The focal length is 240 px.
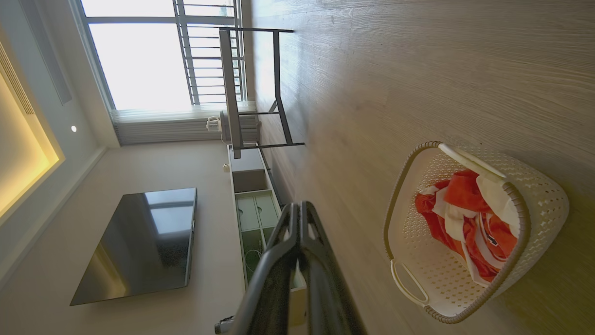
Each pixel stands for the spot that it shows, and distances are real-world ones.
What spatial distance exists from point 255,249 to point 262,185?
0.83 meters

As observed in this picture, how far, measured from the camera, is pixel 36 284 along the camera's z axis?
1.66 meters

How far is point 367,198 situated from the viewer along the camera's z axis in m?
0.91

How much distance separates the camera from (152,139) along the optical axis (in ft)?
11.89

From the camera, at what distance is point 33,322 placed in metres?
1.43

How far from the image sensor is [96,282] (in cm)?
158.2

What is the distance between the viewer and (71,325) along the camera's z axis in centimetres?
143.3

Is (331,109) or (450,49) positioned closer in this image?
(450,49)

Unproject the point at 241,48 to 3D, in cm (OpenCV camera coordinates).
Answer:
(-81.6, -172.8, 352.7)

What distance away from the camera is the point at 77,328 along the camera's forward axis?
1420 millimetres

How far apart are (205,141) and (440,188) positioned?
145.18 inches

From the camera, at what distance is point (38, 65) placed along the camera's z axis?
8.317 feet

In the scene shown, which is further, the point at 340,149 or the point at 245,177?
the point at 245,177

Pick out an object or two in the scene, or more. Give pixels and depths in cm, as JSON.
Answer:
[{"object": "basket", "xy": [414, 238], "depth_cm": 53.8}]

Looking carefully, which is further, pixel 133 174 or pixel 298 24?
pixel 133 174

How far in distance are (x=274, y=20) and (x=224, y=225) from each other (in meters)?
1.86

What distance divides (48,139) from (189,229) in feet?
6.68

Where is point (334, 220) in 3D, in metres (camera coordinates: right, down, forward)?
(0.188, 0.271, 1.226)
